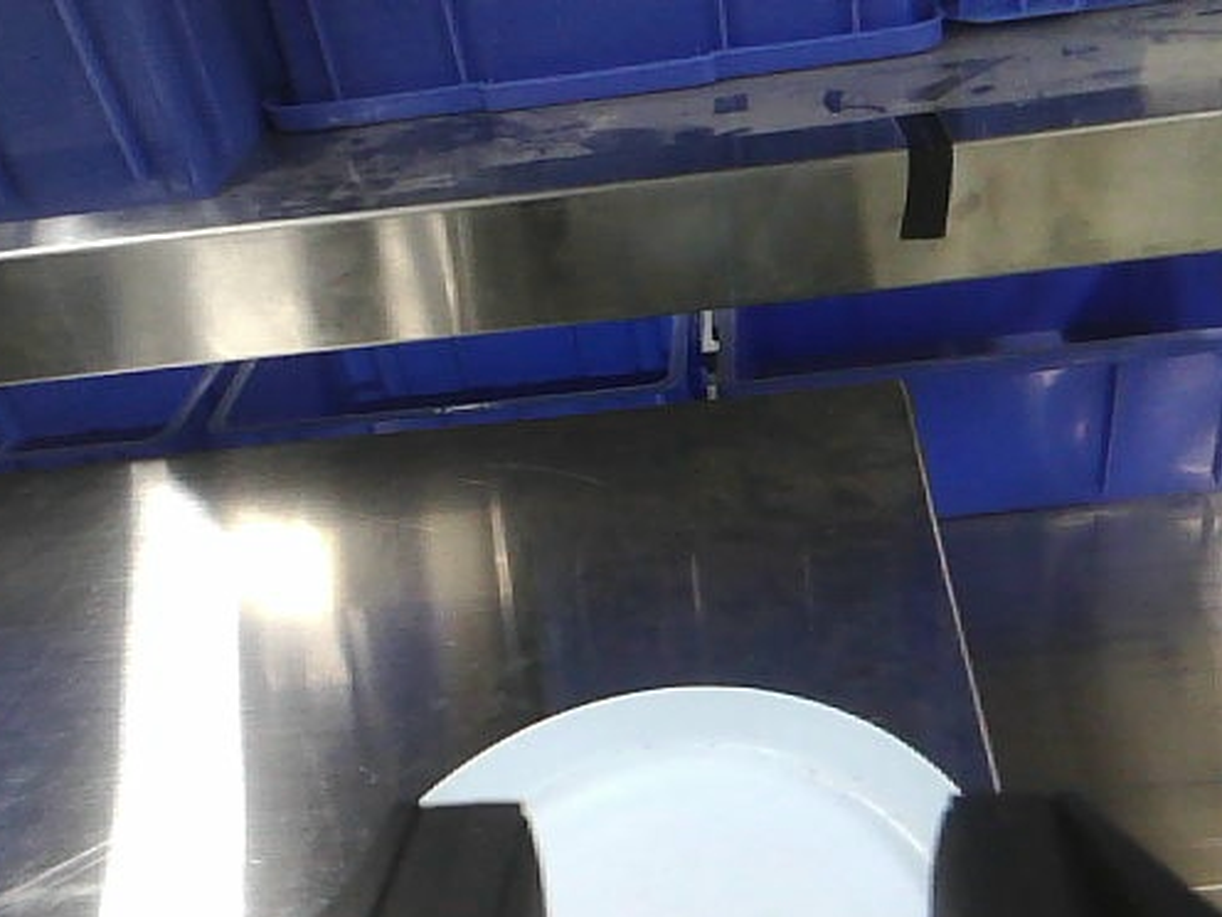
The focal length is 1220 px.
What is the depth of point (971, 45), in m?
0.626
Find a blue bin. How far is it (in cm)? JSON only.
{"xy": [65, 104], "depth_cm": 54.7}
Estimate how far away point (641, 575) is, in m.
0.460
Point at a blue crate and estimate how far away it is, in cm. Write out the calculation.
Pixel: (365, 60)
Endpoints: (289, 65), (821, 65)
Size in pixels = 821 - 289 = 532 px
Real size ≈ 27.6 cm
Depth = focal length · real size / size in pixels = 1220 · 27.6 / 532 = 63.3 cm
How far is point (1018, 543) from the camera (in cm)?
108.8
